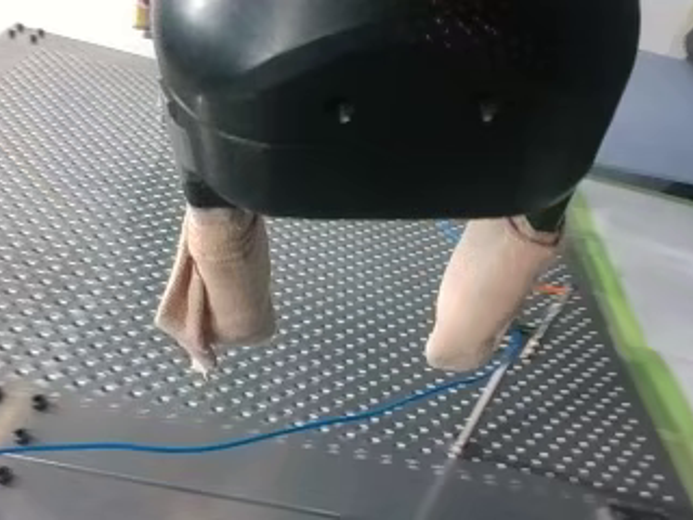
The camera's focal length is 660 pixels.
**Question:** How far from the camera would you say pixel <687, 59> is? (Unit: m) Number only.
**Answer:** 1.484

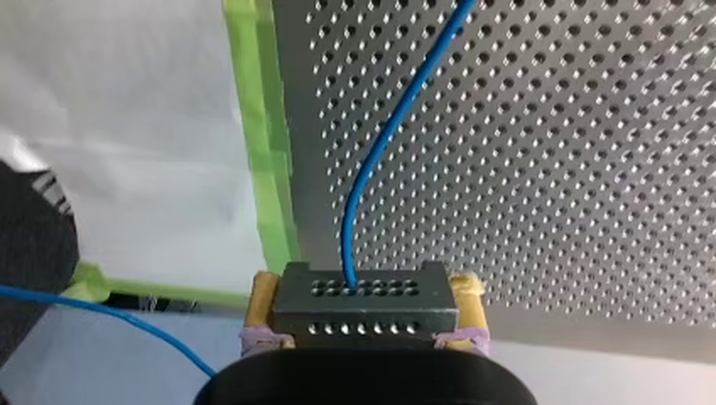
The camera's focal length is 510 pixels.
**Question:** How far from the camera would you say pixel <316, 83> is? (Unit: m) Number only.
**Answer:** 0.421

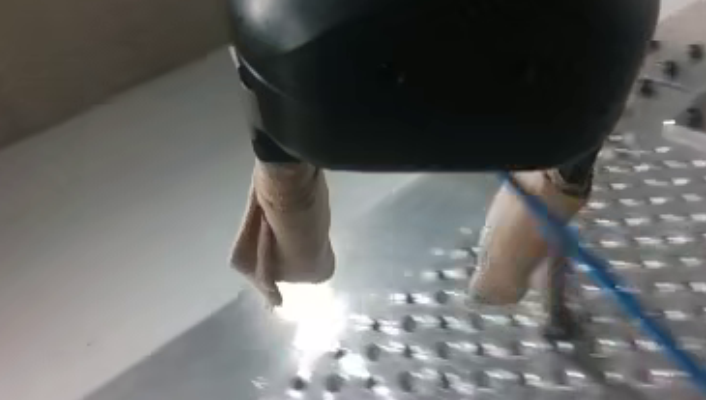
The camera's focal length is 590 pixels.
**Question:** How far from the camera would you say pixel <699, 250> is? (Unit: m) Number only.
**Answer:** 0.244

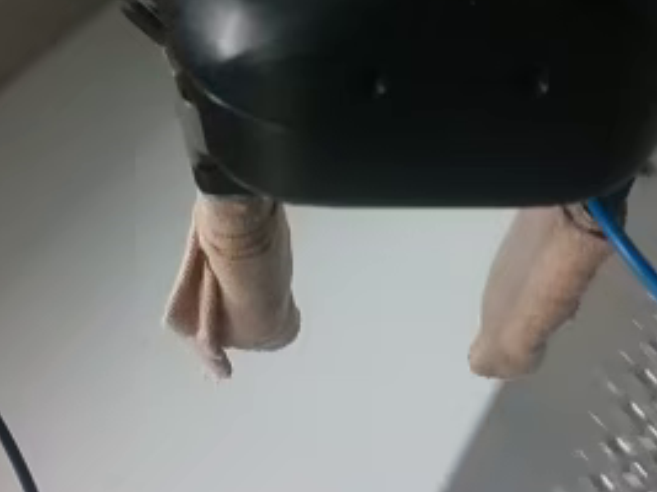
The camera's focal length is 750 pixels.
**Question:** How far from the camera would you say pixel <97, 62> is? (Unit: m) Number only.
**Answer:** 2.333

